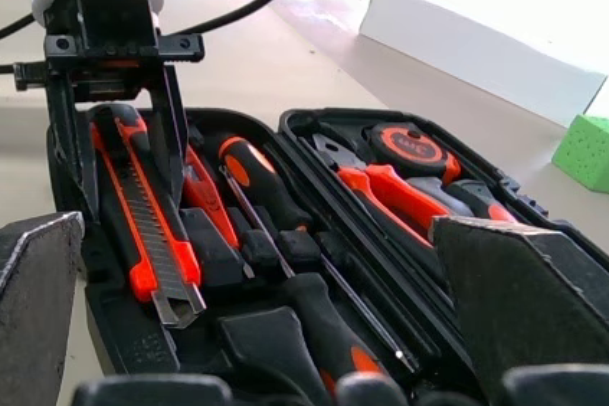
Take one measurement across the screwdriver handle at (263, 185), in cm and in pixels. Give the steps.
Real size ≈ 1.9 cm
Opposite edges: (249, 197), (276, 176)
Size in the image = sqrt((276 - 249)^2 + (197 - 176)^2) = 34 px
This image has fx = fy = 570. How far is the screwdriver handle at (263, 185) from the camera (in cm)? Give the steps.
Depth = focal length * real size / size in the image = 570 * 1.9 / 34 = 31.9 cm
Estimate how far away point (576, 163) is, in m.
0.451
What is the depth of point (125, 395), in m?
0.050
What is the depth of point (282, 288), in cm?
24.6
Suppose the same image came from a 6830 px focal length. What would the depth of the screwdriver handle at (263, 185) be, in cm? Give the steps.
Depth = focal length * real size / size in the image = 6830 * 1.9 / 34 = 381.7 cm
